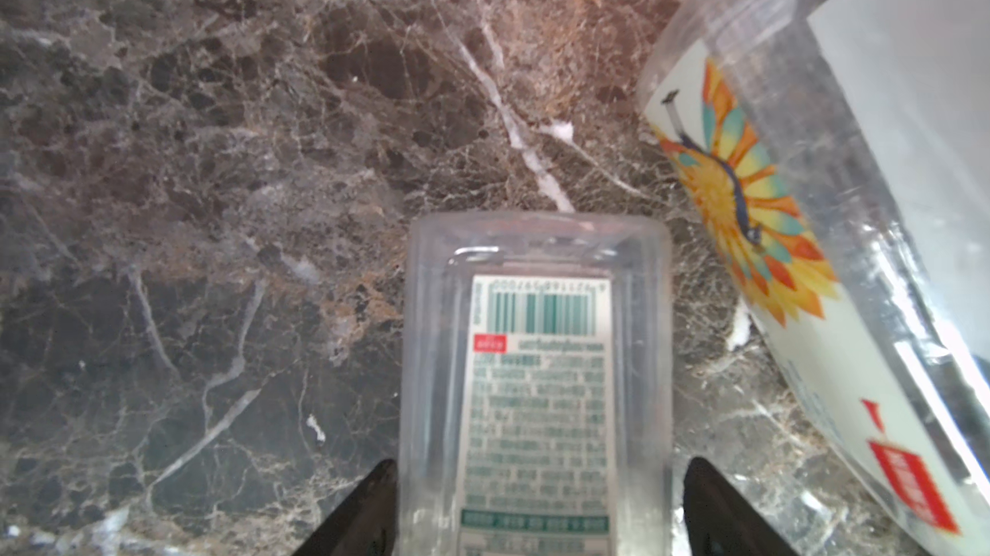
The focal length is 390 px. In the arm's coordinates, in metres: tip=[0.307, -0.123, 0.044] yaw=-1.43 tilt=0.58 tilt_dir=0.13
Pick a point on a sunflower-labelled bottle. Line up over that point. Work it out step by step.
Sunflower-labelled bottle: at (879, 153)
Spot straight below the gripper: (534, 436)
Error right in the picture: about 0.062 m
Error up in the picture: about 0.064 m
Picture right, in the arm's axes = (cos(yaw), sin(yaw)) = (cos(-1.43), sin(-1.43)) = (0.140, -0.990)
Picture up, in the arm's axes = (-sin(yaw), cos(yaw)) = (0.990, 0.140)
Move = error right * picture right + error up * picture up = 0.062 * (0.140, -0.990) + 0.064 * (0.990, 0.140) = (0.072, -0.052) m
Target = tip + move = (0.307, -0.123) + (0.072, -0.052) = (0.379, -0.175) m
Distance to move = sqrt(0.072^2 + (-0.052)^2) = 0.089 m
Lined up before moving (within 0.02 m)? 0.089 >= 0.02, so no
